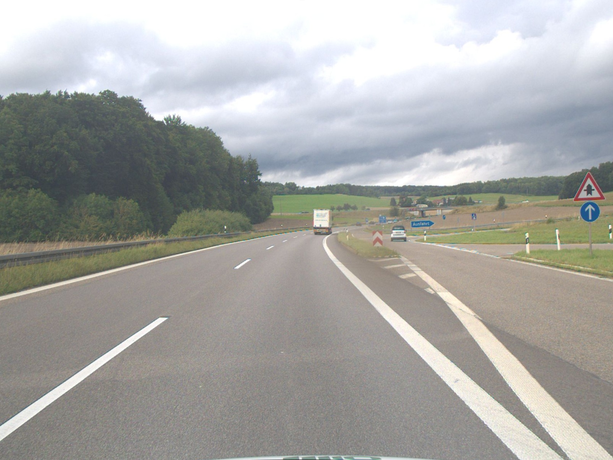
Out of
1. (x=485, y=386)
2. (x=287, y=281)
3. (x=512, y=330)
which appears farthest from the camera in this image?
(x=287, y=281)

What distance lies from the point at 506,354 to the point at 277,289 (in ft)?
26.7

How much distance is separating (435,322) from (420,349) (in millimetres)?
2292

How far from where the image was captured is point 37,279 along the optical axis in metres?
15.4

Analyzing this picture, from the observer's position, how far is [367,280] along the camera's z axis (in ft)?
58.2

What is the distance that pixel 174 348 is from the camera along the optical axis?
307 inches

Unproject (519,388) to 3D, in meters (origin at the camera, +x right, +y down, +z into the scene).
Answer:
(2.05, 1.46, 6.00)

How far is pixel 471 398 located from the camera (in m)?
5.68

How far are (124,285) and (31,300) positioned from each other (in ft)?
11.3

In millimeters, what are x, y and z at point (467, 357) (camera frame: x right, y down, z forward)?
(1892, 1426, 7288)

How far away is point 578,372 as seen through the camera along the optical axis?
261 inches

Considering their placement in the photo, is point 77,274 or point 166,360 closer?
point 166,360

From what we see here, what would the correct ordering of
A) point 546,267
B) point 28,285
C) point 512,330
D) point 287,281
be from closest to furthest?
1. point 512,330
2. point 28,285
3. point 287,281
4. point 546,267

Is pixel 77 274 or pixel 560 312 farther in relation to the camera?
pixel 77 274

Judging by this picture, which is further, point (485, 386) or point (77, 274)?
point (77, 274)

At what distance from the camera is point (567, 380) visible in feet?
20.7

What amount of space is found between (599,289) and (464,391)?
10.4 m

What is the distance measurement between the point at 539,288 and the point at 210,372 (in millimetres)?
11040

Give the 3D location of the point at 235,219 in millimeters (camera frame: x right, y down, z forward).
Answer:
(-8281, -1182, 72224)

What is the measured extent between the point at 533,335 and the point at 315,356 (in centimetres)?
342

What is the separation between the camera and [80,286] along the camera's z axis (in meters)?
15.5

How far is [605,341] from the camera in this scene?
8376mm

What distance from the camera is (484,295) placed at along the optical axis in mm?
13718
